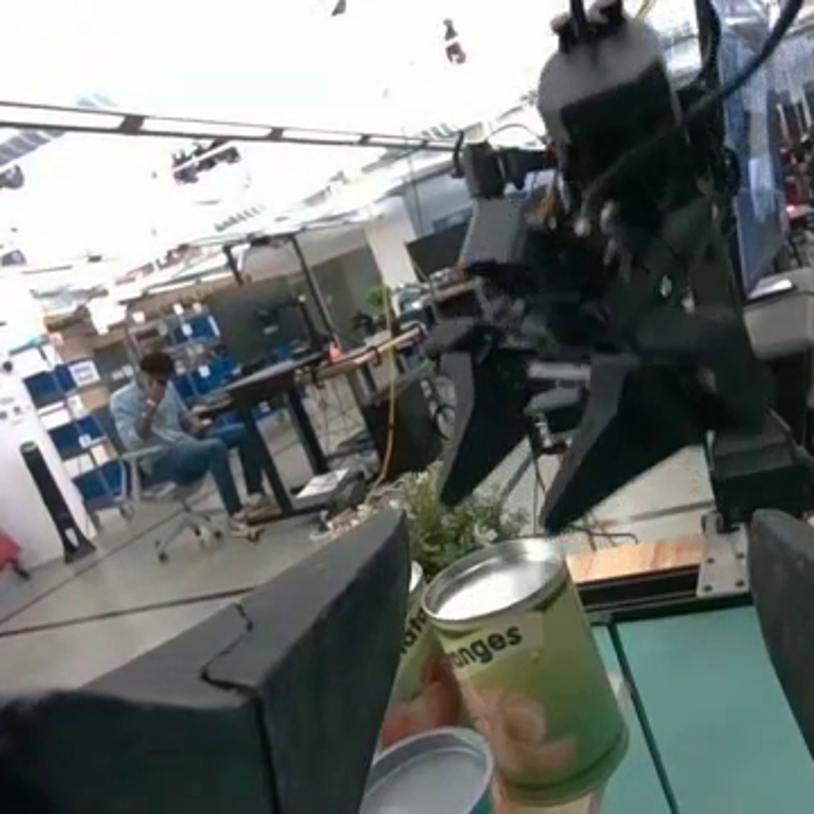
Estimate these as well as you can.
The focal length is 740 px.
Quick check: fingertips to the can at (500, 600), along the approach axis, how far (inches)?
Close to 6.6 in.
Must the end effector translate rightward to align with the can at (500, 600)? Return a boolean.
false
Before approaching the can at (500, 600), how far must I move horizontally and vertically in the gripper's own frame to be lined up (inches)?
Move 0.7 in left and 4.9 in down.
